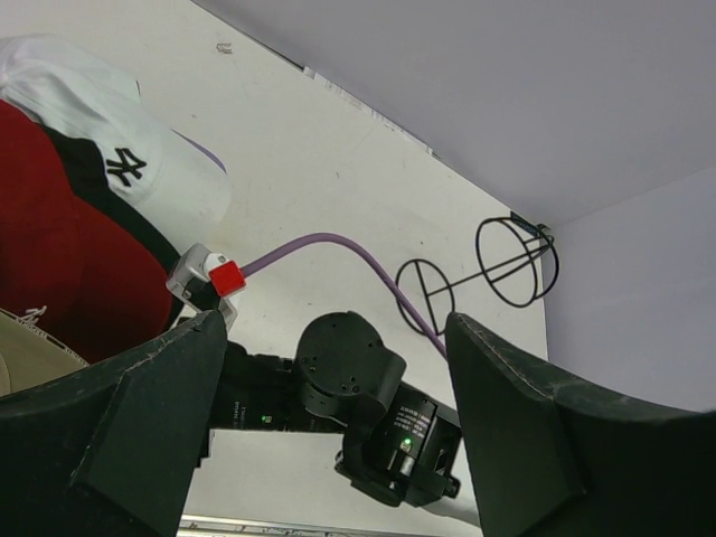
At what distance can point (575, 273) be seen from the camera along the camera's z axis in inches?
40.93

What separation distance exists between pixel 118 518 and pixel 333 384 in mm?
194

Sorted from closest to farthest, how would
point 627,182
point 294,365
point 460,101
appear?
point 294,365
point 460,101
point 627,182

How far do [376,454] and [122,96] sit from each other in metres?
0.433

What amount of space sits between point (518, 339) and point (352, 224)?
45.2 centimetres

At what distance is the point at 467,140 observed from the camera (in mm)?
918

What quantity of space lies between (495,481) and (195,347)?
83mm

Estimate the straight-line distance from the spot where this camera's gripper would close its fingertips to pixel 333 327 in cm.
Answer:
14.1

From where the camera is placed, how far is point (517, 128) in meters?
0.870

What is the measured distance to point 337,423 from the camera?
0.335 metres

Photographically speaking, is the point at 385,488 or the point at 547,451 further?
the point at 385,488

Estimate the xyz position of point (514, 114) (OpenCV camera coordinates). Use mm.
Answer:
(317, -304, 840)

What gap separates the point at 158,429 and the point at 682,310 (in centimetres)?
99.4

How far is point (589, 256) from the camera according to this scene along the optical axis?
1028 millimetres

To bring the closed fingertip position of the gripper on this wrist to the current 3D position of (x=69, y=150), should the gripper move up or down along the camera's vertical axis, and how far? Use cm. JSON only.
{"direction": "up", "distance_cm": 12.4}

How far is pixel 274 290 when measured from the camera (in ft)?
2.039

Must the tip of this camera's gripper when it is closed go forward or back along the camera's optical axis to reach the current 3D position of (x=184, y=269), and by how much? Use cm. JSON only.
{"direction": "forward", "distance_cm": 13.3}

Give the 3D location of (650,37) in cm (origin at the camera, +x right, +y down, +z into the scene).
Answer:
(46.5, -36.3, 67.1)

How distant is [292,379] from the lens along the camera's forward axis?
12.82 inches

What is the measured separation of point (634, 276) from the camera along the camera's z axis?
92.1cm

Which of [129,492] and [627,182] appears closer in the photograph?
[129,492]

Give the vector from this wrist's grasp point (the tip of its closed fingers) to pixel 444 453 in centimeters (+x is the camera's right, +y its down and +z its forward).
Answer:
(7.6, 11.8, 17.7)

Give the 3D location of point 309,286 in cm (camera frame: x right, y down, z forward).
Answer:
(-6.0, 2.2, 65.7)

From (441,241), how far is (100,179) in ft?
2.039

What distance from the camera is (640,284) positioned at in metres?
0.907

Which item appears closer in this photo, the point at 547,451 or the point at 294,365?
the point at 547,451

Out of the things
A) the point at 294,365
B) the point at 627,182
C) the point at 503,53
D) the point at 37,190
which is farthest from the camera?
the point at 627,182
